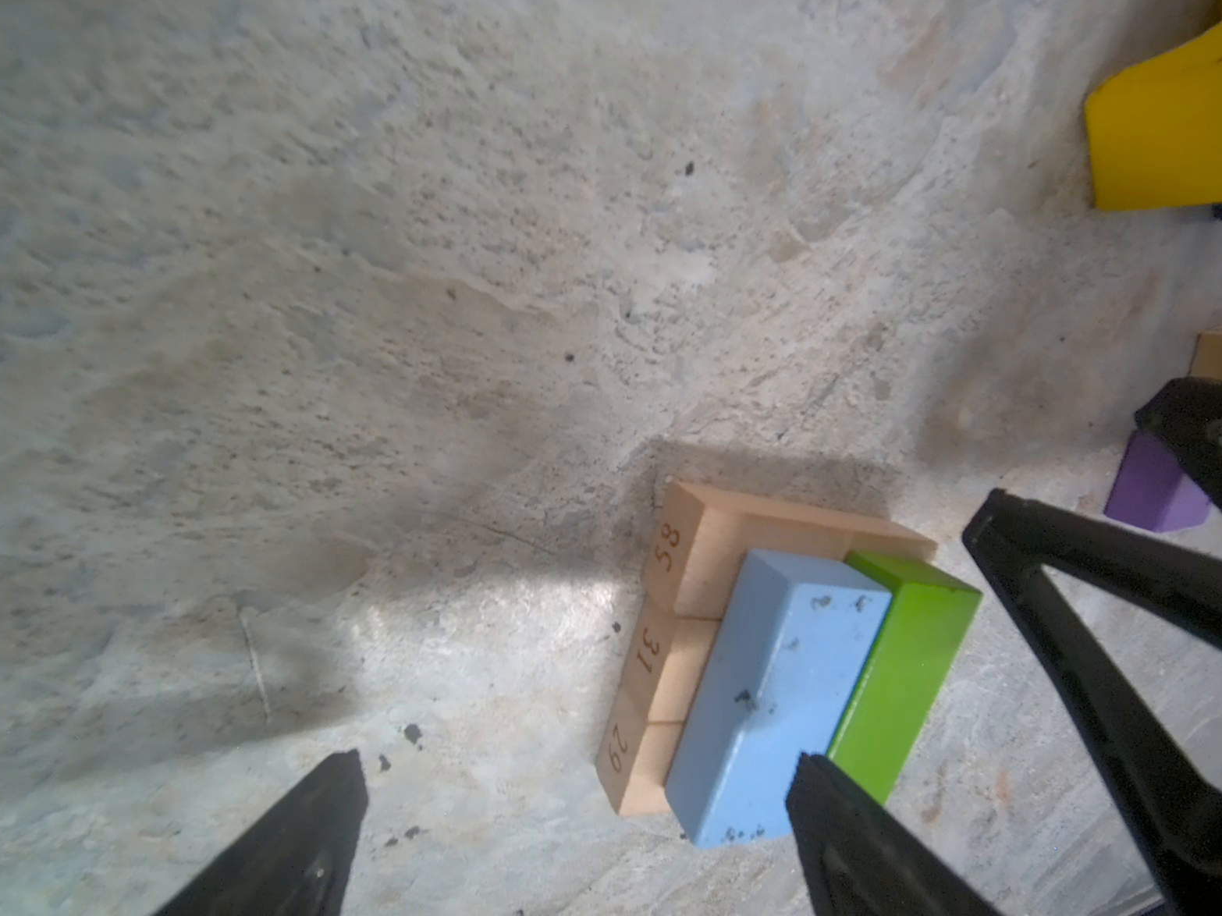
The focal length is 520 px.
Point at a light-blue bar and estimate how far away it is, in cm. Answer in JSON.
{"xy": [805, 612], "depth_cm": 10.1}
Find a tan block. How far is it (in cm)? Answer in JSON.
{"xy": [639, 745], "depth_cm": 11.9}
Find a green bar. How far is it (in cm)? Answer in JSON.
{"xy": [920, 637], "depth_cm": 11.7}
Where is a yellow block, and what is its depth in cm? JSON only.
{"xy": [1201, 121], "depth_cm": 11.2}
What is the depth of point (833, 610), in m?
0.10
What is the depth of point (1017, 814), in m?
0.24
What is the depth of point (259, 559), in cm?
9.2
